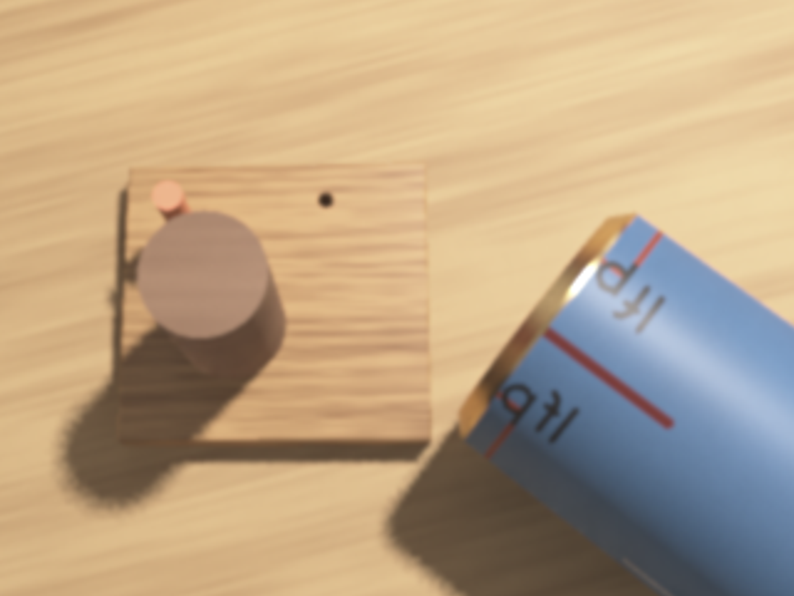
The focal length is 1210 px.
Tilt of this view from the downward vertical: 13 degrees
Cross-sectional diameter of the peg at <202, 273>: 28 mm
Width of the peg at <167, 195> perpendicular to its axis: 7 mm
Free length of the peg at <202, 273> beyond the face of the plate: 53 mm
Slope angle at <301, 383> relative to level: 0 degrees
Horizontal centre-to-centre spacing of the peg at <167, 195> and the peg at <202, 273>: 29 mm
